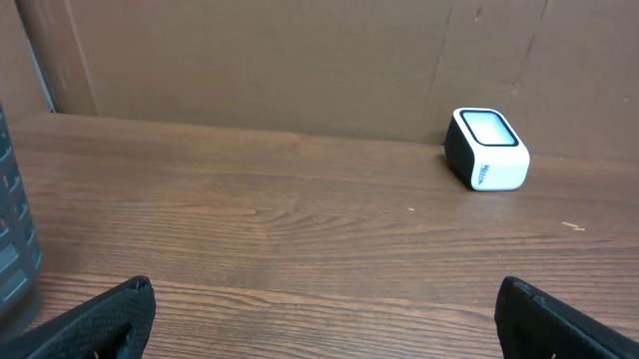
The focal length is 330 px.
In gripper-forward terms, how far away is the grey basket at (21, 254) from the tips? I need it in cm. To be level with the grey basket at (21, 254), the gripper must still advance 11.2 centimetres.
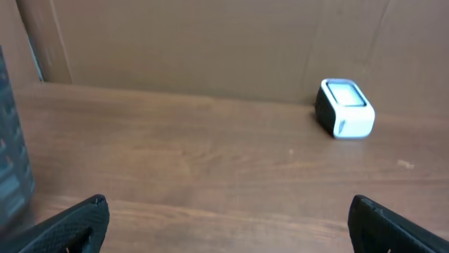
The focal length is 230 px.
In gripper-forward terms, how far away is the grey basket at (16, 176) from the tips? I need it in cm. To be level with the grey basket at (16, 176), the gripper must still advance 10.9 centimetres.
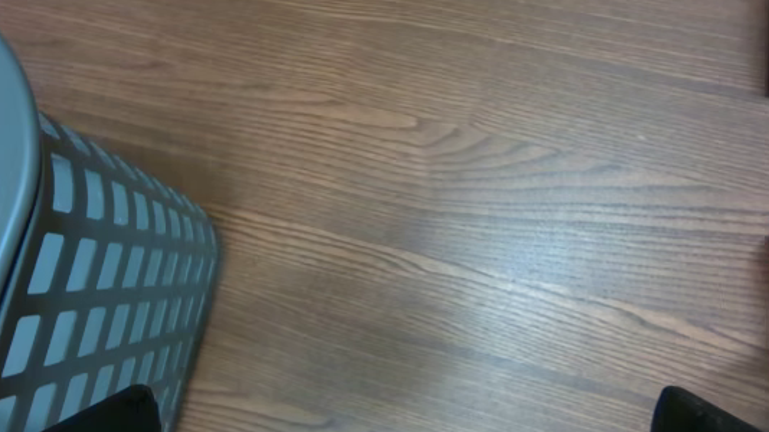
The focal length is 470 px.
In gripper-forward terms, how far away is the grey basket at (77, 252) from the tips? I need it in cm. To be level with the grey basket at (77, 252), the gripper must still advance 12.3 centimetres.
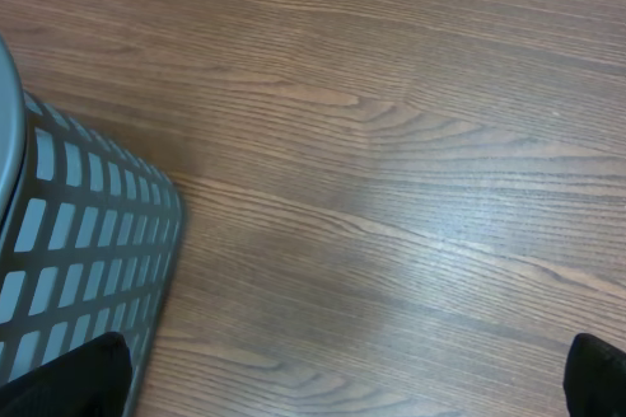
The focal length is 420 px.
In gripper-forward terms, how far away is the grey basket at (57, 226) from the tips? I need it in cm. To be level with the grey basket at (57, 226), the gripper must still advance 12.2 centimetres.
